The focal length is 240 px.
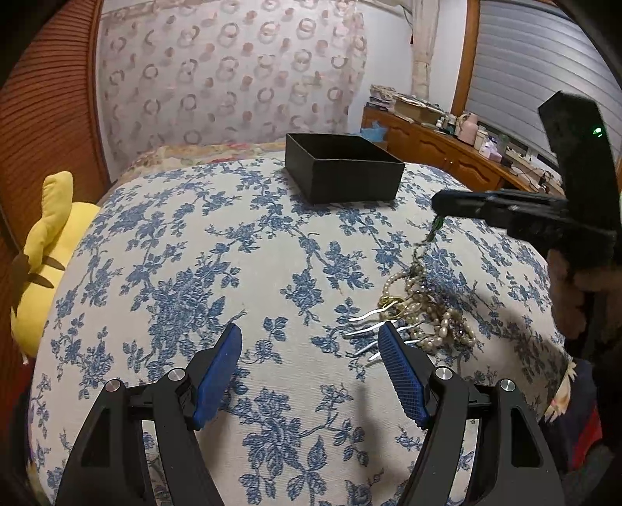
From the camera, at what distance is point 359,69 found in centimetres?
163.2

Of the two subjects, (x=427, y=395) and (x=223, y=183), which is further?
(x=223, y=183)

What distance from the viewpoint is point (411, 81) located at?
1.64 metres

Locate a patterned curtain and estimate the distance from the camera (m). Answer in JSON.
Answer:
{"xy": [233, 74], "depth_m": 1.406}

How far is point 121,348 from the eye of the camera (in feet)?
0.41

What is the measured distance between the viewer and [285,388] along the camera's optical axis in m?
0.13

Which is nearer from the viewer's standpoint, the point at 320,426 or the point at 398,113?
the point at 320,426

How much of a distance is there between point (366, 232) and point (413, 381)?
0.634 feet

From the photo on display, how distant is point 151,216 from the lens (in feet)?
0.78

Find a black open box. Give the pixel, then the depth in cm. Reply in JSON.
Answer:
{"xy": [344, 171], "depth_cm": 25.8}

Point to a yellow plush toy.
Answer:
(43, 241)

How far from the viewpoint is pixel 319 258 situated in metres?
0.21

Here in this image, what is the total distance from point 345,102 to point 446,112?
3.084 feet

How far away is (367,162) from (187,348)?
0.26 meters

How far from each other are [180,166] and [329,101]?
152.6 cm

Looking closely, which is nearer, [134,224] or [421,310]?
[421,310]

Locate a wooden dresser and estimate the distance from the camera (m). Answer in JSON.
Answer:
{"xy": [447, 152], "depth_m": 1.284}

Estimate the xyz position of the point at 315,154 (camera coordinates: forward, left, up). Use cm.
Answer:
(35.6, -0.8, 17.7)

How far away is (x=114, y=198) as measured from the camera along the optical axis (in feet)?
0.87

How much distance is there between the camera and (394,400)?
0.13 m

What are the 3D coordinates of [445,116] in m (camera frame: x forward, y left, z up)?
(1.461, -1.109, 1.219)
